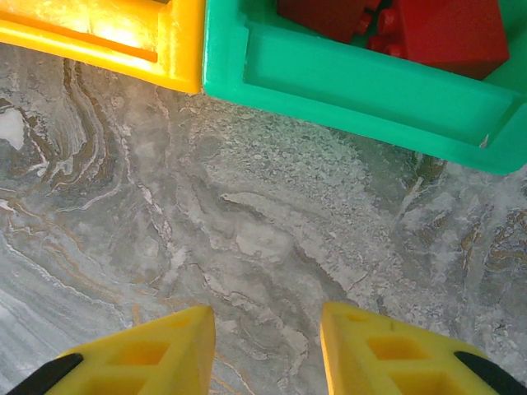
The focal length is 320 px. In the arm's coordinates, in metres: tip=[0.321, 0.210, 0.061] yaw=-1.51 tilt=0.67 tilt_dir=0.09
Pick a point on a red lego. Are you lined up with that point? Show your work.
Red lego: at (456, 36)
Where the gripper would land if lowered straight down: (269, 305)
Offset right in the image ≈ 0.072 m
Offset up in the image ≈ 0.099 m
Image right, in the arm's axes = (cos(yaw), sin(yaw)) = (cos(-1.51), sin(-1.51)) = (0.061, -0.998)
Image up, in the arm's axes = (-sin(yaw), cos(yaw)) = (0.998, 0.061)
Move = offset right × image right + offset up × image up = 0.072 × (0.061, -0.998) + 0.099 × (0.998, 0.061) = (0.103, -0.066) m
Goal = tip + move = (0.321, 0.210) + (0.103, -0.066) = (0.424, 0.144) m
Distance to move = √(0.103² + (-0.066)²) = 0.122 m
Lined up (within 0.02 m)? 0.122 ≥ 0.02, so no
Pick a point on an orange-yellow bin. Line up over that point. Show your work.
Orange-yellow bin: at (149, 40)
Where the gripper would land if lowered straight down: (269, 305)
Offset right in the image ≈ -0.041 m
Offset up in the image ≈ 0.096 m
Image right, in the arm's axes = (cos(yaw), sin(yaw)) = (cos(-1.51), sin(-1.51)) = (0.061, -0.998)
Image up, in the arm's axes = (-sin(yaw), cos(yaw)) = (0.998, 0.061)
Move = offset right × image right + offset up × image up = -0.041 × (0.061, -0.998) + 0.096 × (0.998, 0.061) = (0.093, 0.047) m
Goal = tip + move = (0.321, 0.210) + (0.093, 0.047) = (0.414, 0.257) m
Distance to move = √(0.093² + 0.047²) = 0.104 m
Lined up already (within 0.02 m)? 0.104 ≥ 0.02, so no
